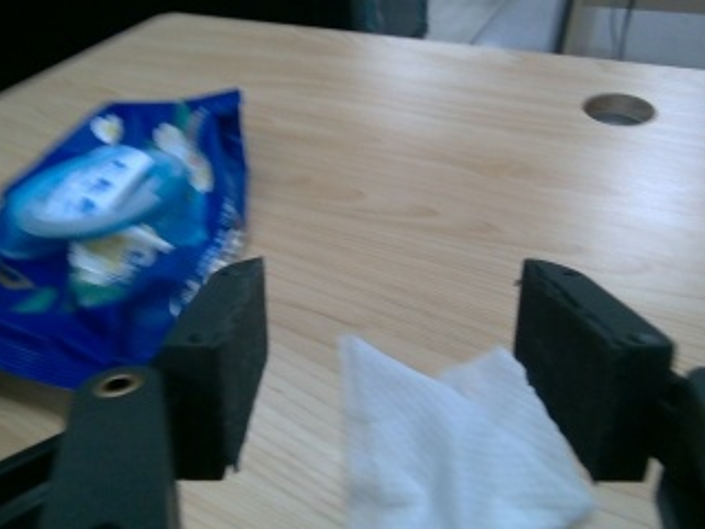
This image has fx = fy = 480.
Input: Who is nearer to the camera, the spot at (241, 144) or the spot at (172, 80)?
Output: the spot at (241, 144)
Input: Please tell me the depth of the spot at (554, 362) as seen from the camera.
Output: 8.4 cm
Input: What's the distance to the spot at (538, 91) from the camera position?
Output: 38.6 cm
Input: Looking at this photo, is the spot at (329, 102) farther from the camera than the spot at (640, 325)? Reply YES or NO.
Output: YES
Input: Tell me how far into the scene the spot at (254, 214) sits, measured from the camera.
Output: 30.9 cm
